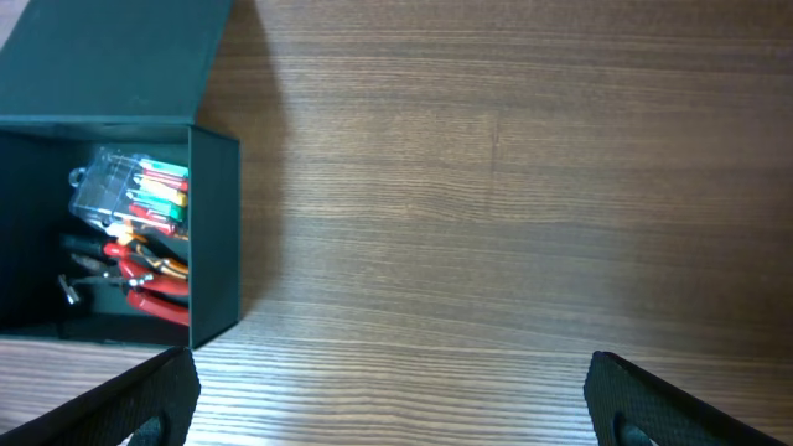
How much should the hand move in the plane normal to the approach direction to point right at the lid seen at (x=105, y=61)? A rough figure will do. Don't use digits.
left by twenty-four centimetres, then up by six centimetres
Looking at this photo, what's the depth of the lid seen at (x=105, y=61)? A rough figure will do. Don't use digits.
thirty-four centimetres
